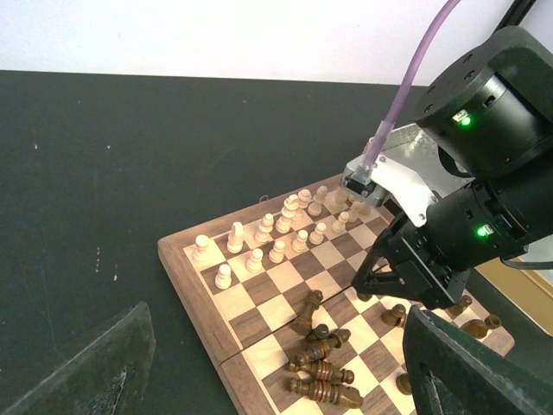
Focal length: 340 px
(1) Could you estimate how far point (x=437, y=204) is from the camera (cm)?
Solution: 26.0 centimetres
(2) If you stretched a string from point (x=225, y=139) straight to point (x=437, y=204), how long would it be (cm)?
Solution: 35.0 centimetres
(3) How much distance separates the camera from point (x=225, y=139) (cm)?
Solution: 52.4 centimetres
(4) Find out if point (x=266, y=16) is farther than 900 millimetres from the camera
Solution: nope
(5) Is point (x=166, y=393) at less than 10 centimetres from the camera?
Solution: nope
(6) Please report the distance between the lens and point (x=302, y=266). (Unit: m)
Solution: 0.372 metres
